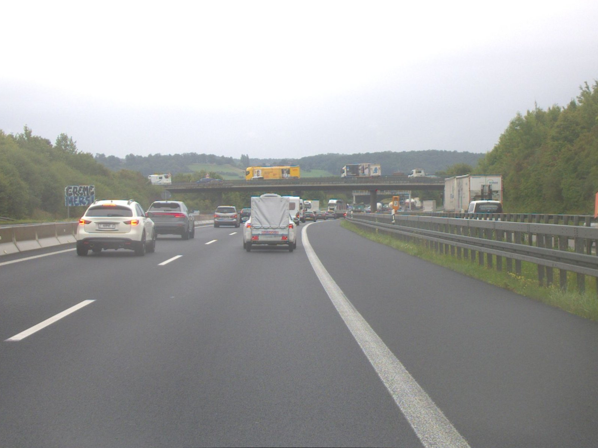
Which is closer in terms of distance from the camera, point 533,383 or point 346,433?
point 346,433

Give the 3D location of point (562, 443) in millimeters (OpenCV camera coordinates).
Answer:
(1723, 1431, 8410)

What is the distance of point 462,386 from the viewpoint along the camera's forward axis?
1075 centimetres

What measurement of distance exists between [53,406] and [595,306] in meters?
10.3

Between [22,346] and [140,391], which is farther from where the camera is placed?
[22,346]

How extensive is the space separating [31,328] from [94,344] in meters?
2.10

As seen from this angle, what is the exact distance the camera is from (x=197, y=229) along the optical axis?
181ft

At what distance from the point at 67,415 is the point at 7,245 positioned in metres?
27.0

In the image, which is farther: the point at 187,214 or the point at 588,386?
the point at 187,214

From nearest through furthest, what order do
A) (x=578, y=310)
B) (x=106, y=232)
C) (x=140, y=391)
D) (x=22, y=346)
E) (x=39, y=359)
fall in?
(x=140, y=391) → (x=39, y=359) → (x=22, y=346) → (x=578, y=310) → (x=106, y=232)

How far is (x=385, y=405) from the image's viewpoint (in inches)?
387

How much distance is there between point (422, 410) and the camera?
31.5 ft

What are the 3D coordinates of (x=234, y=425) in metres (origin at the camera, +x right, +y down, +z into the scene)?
(-0.45, 1.39, 8.92)

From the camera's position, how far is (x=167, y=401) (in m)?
9.91

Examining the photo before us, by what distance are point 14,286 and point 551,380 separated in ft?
46.3

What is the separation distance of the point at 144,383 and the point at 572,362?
4.28m

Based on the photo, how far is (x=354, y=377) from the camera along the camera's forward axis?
11.3 meters

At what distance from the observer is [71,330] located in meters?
15.5

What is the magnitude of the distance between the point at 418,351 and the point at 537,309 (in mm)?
5694

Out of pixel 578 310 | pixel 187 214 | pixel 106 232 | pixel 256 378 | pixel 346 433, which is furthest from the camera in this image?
pixel 187 214

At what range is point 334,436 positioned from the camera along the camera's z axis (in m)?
8.39

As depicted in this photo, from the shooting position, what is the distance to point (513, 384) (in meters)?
10.9

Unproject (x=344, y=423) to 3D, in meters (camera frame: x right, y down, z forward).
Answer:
(0.31, 1.39, 8.97)
